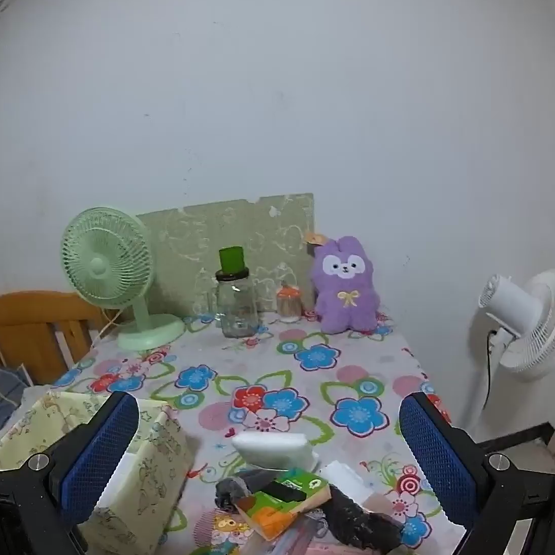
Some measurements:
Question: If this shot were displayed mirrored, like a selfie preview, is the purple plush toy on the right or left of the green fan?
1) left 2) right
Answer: 1) left

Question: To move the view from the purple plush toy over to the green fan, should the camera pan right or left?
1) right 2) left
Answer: 2) left

